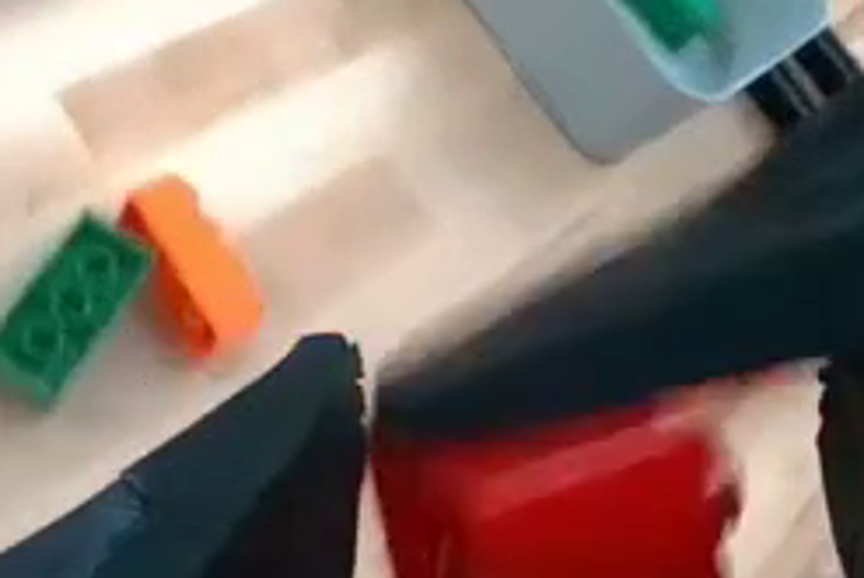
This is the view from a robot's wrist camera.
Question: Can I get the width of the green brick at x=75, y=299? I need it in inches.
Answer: 1.2 in

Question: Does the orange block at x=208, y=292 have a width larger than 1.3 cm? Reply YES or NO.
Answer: YES

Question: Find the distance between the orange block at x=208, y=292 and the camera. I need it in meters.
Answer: 0.405 m

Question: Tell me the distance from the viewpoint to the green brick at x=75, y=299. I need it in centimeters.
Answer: 39.4 cm

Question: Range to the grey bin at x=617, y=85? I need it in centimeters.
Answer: 52.3 cm

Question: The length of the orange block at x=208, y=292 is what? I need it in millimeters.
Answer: 68 mm

